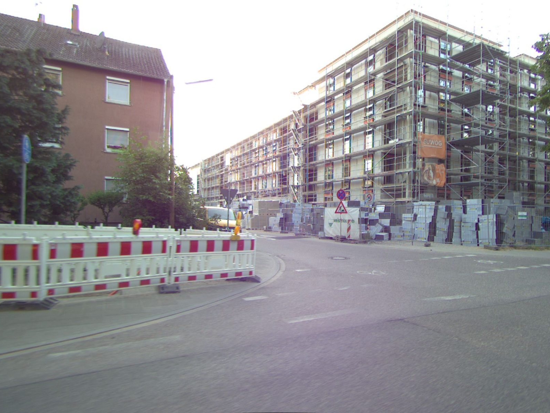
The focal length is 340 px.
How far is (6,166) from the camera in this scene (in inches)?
373

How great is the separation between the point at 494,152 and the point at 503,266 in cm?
2306

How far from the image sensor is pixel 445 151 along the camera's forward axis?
26903mm

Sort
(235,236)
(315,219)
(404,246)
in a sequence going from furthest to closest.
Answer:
(315,219) → (404,246) → (235,236)

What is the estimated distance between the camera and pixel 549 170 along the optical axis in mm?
33994

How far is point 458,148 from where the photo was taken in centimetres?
2769

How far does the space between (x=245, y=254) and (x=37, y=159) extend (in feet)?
23.6

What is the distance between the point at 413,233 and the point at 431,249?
730 centimetres

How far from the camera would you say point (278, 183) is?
1641 inches

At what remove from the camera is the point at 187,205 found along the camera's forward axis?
15721 millimetres

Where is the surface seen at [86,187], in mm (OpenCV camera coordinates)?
(-10492, -1023, 19087)

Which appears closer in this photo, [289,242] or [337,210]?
[289,242]

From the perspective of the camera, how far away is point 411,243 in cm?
1694

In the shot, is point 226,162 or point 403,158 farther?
point 226,162

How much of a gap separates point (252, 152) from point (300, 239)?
114ft

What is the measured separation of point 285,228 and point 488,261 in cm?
1803

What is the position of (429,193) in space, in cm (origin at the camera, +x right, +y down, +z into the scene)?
(1135, -88, 2469)

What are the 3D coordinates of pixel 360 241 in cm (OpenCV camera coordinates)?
(459, 179, 1798)

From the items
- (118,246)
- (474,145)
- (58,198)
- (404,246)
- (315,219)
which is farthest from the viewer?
(474,145)

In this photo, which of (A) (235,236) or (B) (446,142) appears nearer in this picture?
(A) (235,236)

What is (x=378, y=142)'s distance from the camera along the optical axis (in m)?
27.8

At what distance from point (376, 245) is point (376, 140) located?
14.6 m

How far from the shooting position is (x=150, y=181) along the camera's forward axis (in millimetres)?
15023
